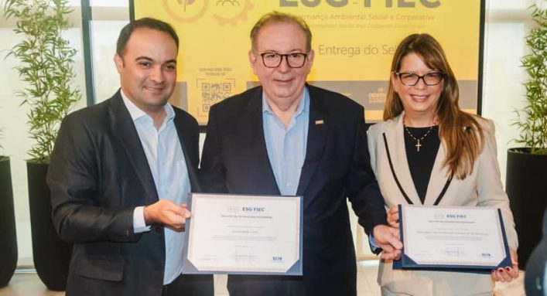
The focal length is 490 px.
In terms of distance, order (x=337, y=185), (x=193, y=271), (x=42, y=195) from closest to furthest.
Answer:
(x=193, y=271)
(x=337, y=185)
(x=42, y=195)

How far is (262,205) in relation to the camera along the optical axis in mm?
1979

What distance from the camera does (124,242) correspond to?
205 centimetres

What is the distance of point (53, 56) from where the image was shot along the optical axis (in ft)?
14.2

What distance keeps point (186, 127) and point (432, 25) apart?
11.2 feet

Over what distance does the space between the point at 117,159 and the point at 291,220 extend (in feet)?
2.52

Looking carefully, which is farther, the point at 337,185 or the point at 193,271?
the point at 337,185

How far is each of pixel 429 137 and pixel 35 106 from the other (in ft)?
13.5

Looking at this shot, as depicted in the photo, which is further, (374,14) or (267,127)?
(374,14)

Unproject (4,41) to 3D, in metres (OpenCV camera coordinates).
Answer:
(-2.69, -1.07, 4.90)

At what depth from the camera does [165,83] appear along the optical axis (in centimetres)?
221

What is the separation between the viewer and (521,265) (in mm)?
4680

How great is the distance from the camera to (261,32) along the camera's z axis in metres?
2.26

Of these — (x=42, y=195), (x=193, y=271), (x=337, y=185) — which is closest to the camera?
(x=193, y=271)

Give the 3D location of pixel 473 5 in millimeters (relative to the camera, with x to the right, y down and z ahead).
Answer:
(2013, -1430, 4922)

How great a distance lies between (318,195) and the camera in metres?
2.22

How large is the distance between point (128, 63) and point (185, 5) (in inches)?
110

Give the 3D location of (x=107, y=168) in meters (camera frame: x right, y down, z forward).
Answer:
(-0.69, 0.08, 2.04)

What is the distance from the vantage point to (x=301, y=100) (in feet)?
7.75

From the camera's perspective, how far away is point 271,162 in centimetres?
226

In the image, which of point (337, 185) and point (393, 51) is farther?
point (393, 51)

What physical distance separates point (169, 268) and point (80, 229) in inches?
17.3

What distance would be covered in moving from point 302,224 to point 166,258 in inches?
25.8
